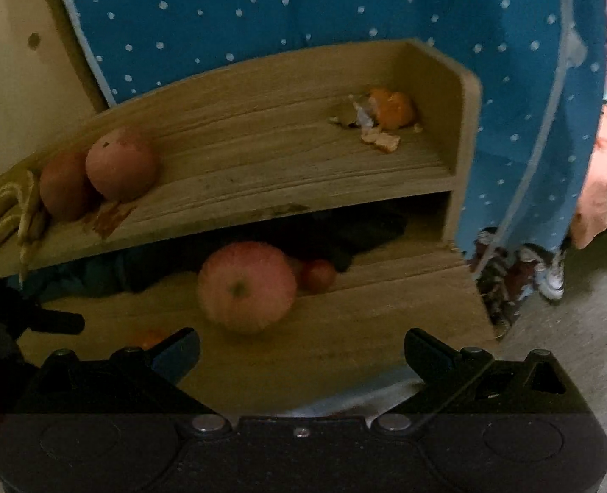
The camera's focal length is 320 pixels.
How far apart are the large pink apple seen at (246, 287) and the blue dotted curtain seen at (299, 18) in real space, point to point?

21.6 cm.

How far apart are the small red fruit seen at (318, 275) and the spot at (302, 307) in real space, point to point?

2.7 cm.

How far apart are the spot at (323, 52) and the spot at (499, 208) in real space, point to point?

26.4 cm.

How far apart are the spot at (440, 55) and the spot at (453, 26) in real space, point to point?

5.8 cm.

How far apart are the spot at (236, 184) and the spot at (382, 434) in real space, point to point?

20.7 cm.

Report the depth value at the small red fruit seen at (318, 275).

22.7 cm.

